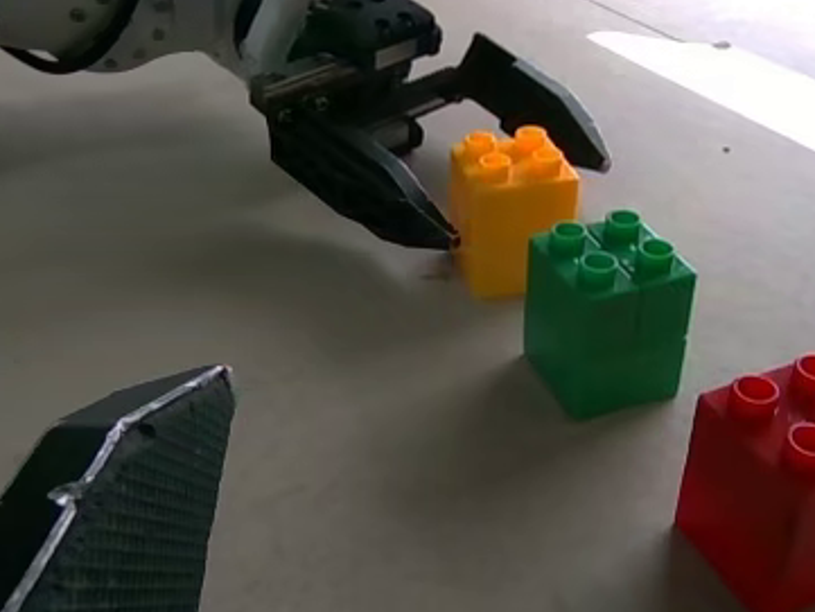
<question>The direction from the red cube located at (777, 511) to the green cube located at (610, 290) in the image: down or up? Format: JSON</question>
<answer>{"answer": "up"}</answer>
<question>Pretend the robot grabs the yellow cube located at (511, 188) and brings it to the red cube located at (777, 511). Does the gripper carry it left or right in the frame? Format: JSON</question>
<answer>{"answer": "right"}</answer>
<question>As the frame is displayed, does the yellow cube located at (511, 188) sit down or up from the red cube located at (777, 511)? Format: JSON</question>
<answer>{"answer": "up"}</answer>
